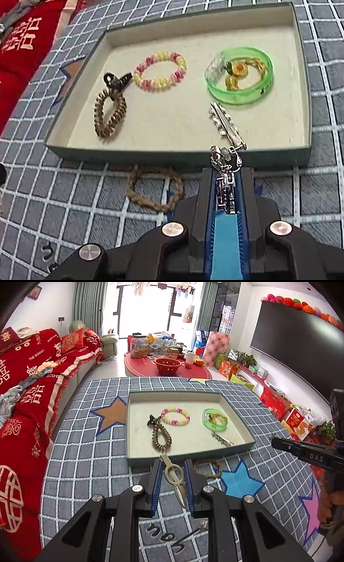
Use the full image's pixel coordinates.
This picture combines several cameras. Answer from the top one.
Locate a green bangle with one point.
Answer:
(239, 75)

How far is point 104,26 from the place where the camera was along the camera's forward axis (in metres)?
0.49

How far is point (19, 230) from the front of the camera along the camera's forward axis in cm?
29.7

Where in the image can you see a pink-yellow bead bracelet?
(160, 70)

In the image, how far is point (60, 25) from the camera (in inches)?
41.61

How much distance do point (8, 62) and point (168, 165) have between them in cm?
99.5

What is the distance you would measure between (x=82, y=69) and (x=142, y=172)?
0.19 metres

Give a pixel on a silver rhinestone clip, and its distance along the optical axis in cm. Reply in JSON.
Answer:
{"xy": [227, 169], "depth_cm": 12.3}

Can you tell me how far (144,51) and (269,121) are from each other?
8.61 inches

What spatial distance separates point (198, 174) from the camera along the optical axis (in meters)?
0.25

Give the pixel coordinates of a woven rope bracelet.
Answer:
(154, 187)

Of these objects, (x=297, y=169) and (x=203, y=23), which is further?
(x=203, y=23)

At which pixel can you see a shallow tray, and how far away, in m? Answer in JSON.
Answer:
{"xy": [307, 90], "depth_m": 0.215}

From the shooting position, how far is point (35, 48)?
3.156 feet

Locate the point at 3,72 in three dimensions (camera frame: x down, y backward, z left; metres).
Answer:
(-0.237, -0.898, 0.685)

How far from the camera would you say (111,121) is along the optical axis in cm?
30.1

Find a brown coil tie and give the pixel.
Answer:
[108, 114]

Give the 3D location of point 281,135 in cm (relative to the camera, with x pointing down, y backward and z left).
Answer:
(-0.2, -23.3, -9.9)

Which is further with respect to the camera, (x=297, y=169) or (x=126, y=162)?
(x=126, y=162)

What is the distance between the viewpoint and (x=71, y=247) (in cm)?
25.7

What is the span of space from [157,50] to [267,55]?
0.16 meters

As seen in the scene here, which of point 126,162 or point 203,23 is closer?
point 126,162

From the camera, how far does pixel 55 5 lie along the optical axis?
3.494 feet
